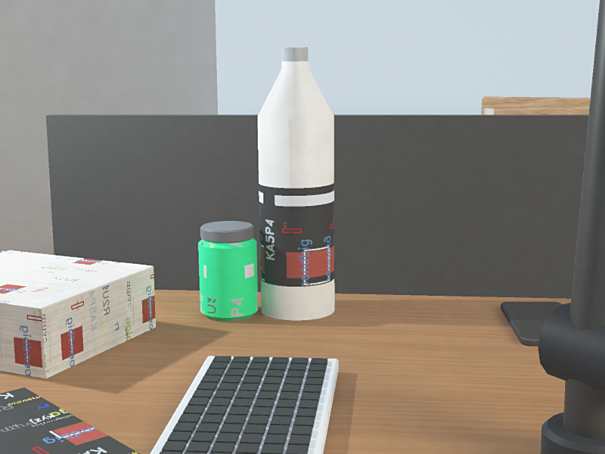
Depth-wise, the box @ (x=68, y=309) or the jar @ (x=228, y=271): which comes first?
That's the box.
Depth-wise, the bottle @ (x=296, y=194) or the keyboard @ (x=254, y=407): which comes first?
That's the keyboard.
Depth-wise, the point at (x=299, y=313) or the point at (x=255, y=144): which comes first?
That's the point at (x=299, y=313).
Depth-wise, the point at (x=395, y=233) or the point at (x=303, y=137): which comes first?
That's the point at (x=303, y=137).
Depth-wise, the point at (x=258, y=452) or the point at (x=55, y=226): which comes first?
That's the point at (x=258, y=452).
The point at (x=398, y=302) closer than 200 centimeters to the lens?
Yes.
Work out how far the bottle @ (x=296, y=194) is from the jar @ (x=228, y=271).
roughly 11.7 centimeters
